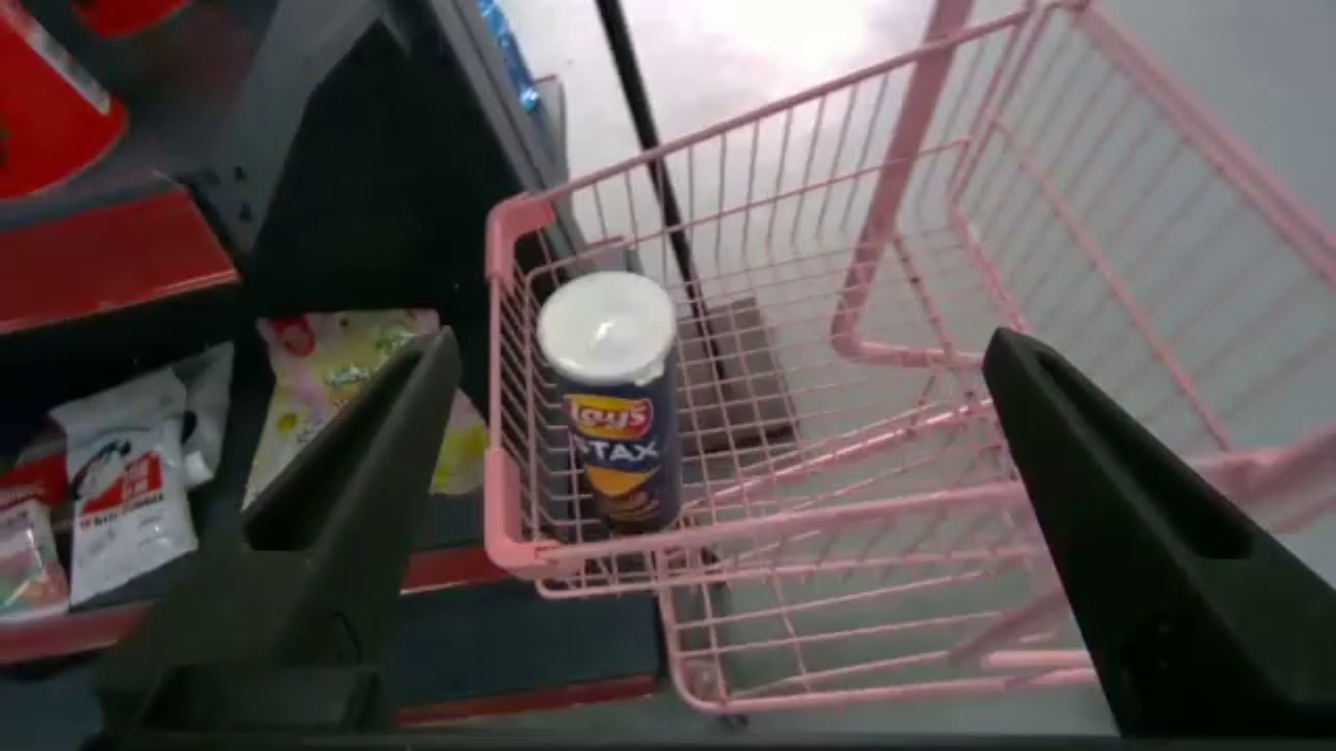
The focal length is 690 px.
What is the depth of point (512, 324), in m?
0.52
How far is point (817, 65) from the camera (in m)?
1.77
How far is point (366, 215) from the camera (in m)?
0.68
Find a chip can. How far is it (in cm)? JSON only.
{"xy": [610, 311], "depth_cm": 34.6}
